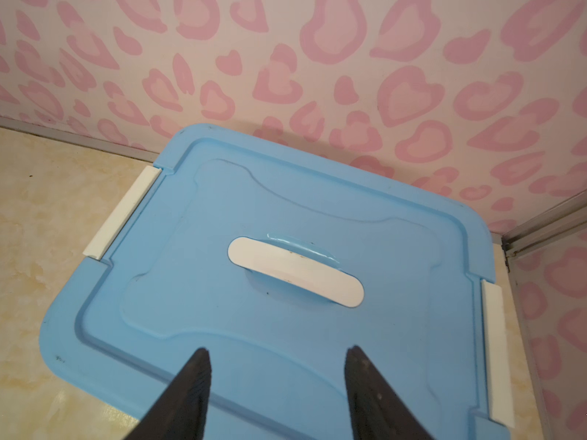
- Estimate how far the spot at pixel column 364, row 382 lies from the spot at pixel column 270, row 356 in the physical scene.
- about 11.5 cm
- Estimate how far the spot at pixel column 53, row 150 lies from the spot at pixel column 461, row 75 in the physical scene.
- about 66.6 cm
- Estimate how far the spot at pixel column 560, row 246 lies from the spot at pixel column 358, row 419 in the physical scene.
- about 53.2 cm
